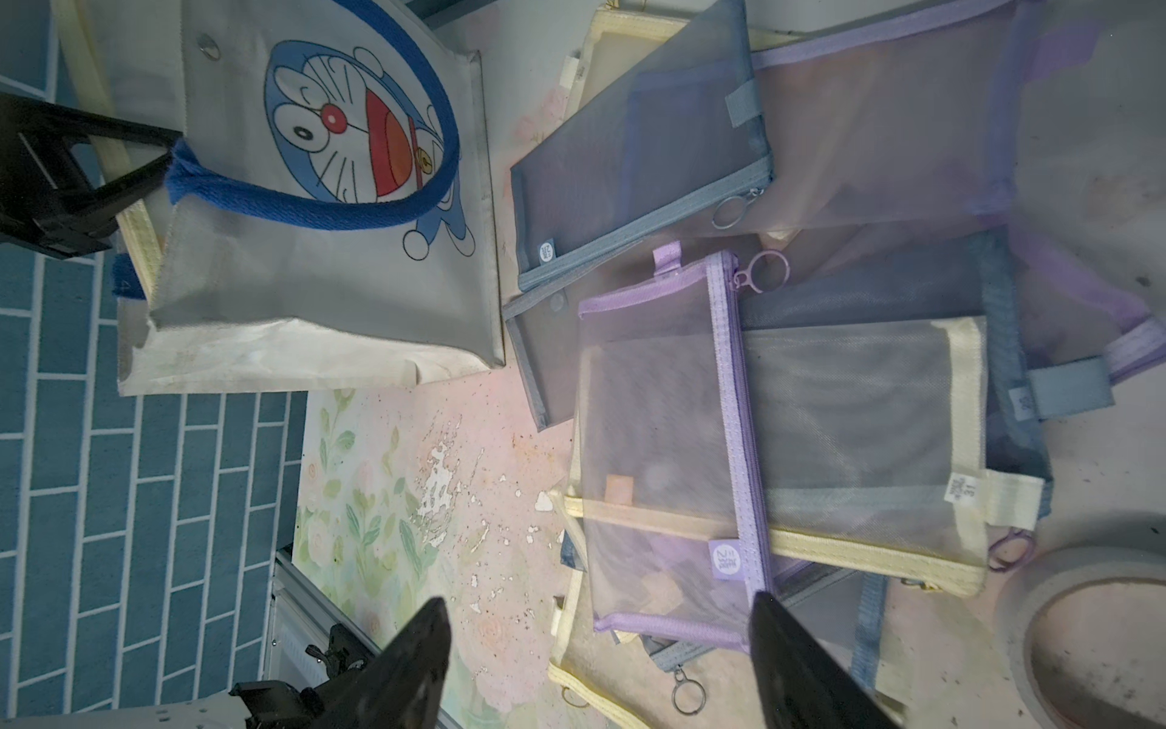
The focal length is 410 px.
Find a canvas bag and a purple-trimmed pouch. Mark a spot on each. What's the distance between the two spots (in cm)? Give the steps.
Canvas bag: at (285, 259), depth ~ 26.7 cm
Purple-trimmed pouch: at (674, 497), depth ~ 25.5 cm
Offset in the image plane ~ 28.7 cm
Depth offset = 26.7 - 25.5 = 1.2 cm
Total distance = sqrt(offset in the image plane**2 + depth offset**2) = sqrt(28.7**2 + 1.2**2) = 28.7 cm
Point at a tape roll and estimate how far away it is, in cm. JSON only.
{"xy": [1018, 605], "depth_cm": 19.4}
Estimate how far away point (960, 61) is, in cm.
22.2
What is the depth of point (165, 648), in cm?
56.9
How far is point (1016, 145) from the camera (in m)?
0.21
